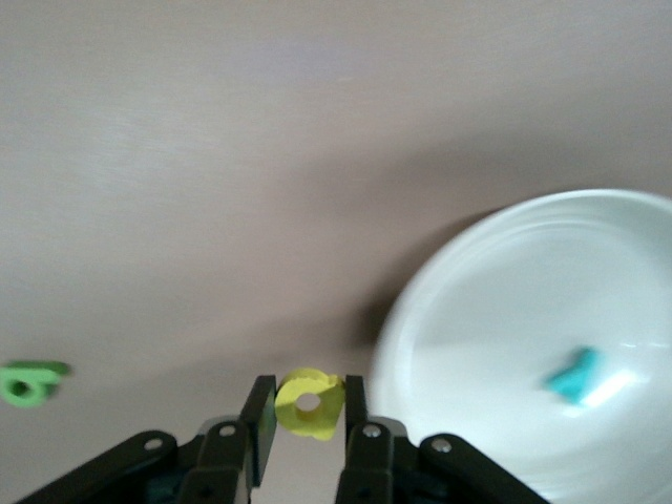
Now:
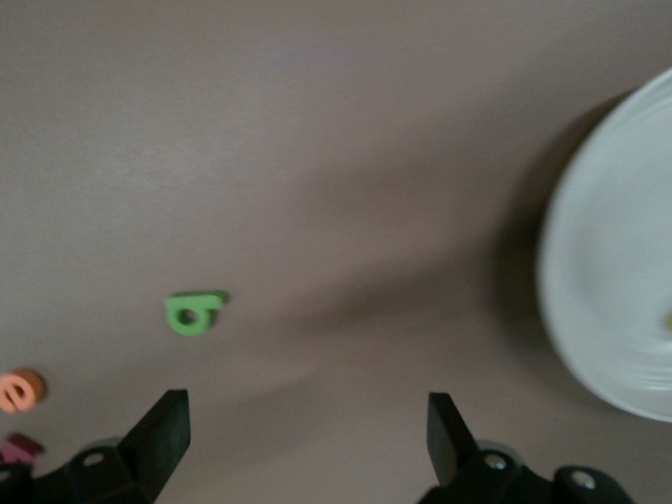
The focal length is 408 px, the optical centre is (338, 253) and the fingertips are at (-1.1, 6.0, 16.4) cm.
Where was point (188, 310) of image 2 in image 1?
[22, 383]
